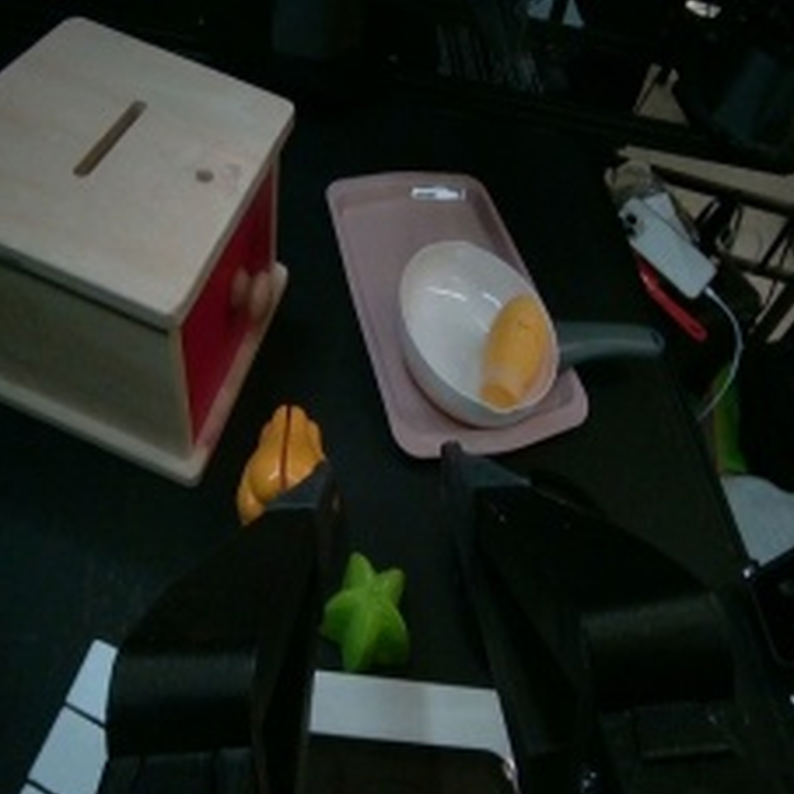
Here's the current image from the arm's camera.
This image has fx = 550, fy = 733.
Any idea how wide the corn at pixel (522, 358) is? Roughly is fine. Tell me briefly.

Approximately 40 mm.

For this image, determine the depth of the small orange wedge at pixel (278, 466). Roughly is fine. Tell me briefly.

271 mm.

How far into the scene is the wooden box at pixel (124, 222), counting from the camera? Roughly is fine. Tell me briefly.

About 234 mm from the camera.

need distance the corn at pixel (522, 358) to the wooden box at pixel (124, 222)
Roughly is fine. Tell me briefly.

Roughly 231 mm.

